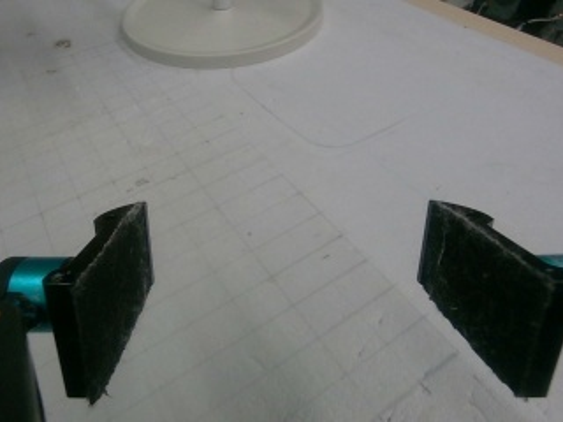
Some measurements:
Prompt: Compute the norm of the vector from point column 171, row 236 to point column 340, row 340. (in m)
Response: Approximately 0.107 m

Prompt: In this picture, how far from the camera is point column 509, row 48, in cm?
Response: Approximately 35.2 cm

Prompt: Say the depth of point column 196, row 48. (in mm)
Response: Approximately 337 mm

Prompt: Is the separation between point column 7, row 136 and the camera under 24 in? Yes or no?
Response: Yes

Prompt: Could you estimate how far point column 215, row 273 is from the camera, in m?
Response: Approximately 0.200 m

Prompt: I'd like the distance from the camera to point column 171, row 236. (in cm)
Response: Approximately 21.5 cm

